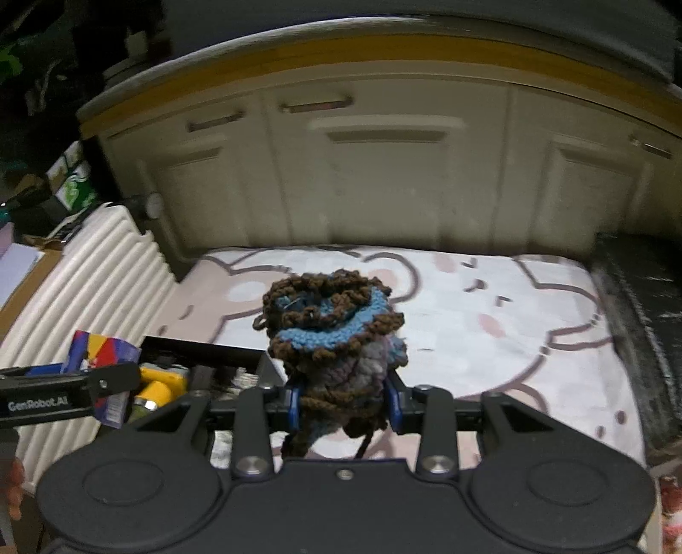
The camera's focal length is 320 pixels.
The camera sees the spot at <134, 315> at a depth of 444 mm.
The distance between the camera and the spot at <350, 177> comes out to 465 mm.
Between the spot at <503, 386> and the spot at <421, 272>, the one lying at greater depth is the spot at <421, 272>.
